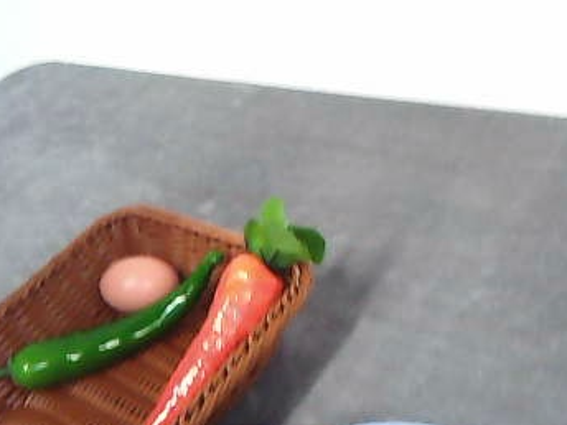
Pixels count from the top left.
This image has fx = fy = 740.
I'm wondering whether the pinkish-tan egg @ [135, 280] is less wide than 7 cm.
Yes
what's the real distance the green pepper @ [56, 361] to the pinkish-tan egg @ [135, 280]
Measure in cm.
roughly 7.8 cm
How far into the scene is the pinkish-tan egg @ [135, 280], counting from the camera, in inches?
20.6 in or so.
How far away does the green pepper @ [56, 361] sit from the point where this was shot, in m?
0.491 m, roughly.
